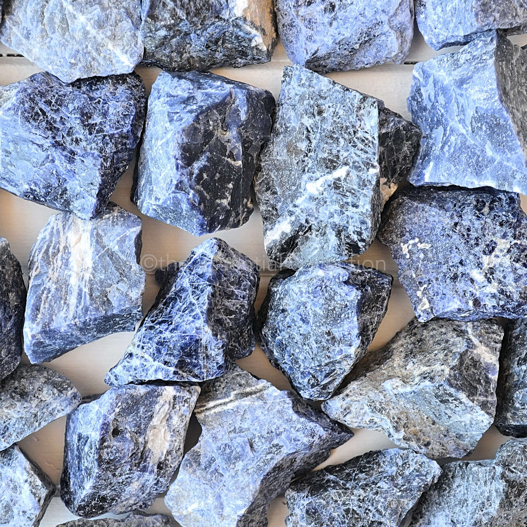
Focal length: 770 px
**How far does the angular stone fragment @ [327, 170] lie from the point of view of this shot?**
I'd say 23.8 cm.

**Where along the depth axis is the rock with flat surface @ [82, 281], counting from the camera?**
23.9 cm from the camera.

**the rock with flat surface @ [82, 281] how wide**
My estimate is 4.0 cm.

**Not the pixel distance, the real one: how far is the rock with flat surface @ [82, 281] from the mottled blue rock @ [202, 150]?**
I get 5.5 cm.

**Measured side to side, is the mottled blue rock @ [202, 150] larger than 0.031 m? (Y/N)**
Y

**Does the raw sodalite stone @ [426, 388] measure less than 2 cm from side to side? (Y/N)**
N

